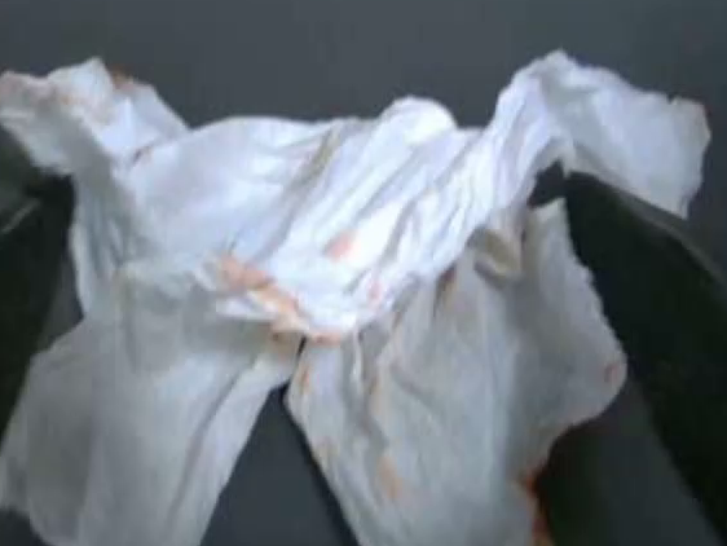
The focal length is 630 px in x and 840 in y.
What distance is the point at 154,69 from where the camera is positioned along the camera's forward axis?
152 mm

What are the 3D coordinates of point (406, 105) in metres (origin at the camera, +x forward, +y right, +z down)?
(0.138, 0.009, -0.028)

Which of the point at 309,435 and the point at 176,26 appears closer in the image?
the point at 309,435

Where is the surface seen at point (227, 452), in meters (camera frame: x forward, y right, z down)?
(0.118, -0.026, 0.025)

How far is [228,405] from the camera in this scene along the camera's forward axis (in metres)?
0.119

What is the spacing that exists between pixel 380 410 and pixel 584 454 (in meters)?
0.052

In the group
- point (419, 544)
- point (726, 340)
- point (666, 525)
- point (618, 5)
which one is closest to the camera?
point (726, 340)

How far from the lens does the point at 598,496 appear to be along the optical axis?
5.65 inches

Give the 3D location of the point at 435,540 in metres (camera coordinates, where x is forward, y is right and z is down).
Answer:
(0.118, 0.012, 0.035)

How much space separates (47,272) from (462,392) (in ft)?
0.257

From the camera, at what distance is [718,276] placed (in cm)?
9.7

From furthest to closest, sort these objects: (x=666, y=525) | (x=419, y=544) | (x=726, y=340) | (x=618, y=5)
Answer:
(x=618, y=5) → (x=666, y=525) → (x=419, y=544) → (x=726, y=340)

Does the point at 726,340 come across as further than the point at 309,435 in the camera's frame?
No

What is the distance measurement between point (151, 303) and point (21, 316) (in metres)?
0.024

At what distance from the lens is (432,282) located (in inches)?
5.13

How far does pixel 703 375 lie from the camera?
0.100 meters

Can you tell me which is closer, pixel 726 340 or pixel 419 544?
pixel 726 340

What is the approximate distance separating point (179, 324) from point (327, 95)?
64 millimetres

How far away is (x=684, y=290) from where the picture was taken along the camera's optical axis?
0.338ft

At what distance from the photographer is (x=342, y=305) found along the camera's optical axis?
118mm

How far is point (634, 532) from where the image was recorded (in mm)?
142

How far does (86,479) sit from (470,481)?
2.73 inches
